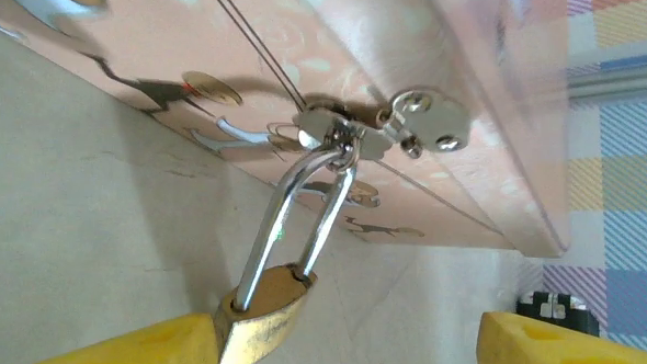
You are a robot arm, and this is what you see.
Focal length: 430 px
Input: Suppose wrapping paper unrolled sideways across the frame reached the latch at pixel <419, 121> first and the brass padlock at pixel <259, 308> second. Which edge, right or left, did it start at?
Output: Right.
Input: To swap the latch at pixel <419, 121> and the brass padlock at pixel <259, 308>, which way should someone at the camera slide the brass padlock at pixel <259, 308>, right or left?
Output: Right.
